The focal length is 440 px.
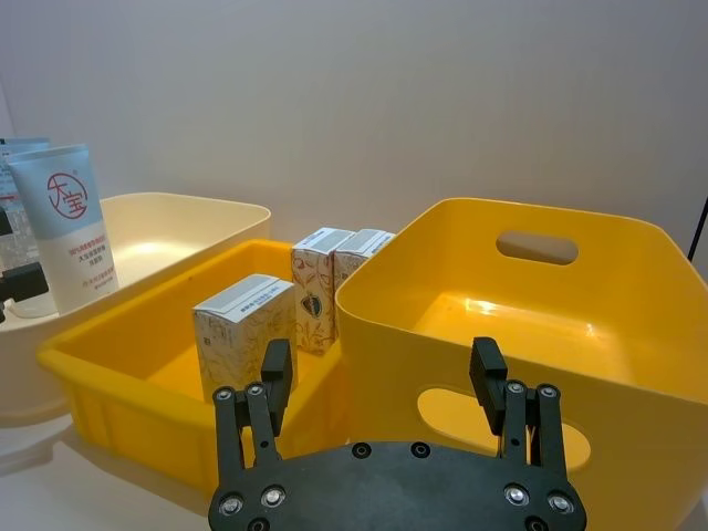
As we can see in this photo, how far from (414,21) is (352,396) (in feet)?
1.24

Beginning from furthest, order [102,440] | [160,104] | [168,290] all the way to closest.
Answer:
[160,104]
[168,290]
[102,440]

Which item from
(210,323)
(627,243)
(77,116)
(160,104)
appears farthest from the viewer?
(77,116)

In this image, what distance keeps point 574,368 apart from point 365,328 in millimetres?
260

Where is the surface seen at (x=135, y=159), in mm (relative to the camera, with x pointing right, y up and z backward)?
(-328, 158, -643)

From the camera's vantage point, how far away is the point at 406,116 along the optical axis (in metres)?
0.47

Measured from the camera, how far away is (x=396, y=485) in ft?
0.36

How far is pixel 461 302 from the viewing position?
0.48 metres

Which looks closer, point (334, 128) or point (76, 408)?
point (76, 408)

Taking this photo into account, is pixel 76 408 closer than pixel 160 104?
Yes

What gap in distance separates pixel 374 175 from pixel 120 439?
0.36 m

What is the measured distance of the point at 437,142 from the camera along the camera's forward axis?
46.9cm

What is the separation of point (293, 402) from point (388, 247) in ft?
0.46

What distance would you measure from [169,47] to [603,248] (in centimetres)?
56.6

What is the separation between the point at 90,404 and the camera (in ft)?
0.85

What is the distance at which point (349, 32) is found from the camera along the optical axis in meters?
0.46

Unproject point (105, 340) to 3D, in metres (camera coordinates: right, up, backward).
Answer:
(-0.177, -0.053, -0.306)

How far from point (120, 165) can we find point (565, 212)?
0.62 m

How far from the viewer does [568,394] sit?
0.18 metres

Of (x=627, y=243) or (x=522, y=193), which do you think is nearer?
(x=627, y=243)

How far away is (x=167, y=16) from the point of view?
1.778ft

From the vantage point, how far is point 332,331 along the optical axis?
37.3cm

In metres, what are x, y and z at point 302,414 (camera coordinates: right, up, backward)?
(-0.028, -0.078, -0.229)
